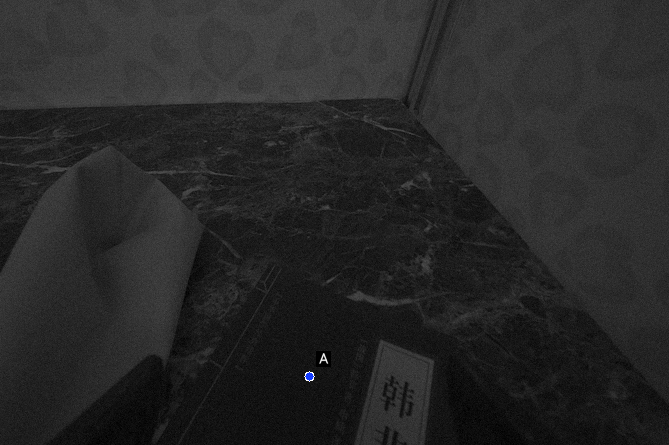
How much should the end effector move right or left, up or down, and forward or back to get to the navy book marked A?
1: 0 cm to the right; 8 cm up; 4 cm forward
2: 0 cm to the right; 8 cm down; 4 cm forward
2
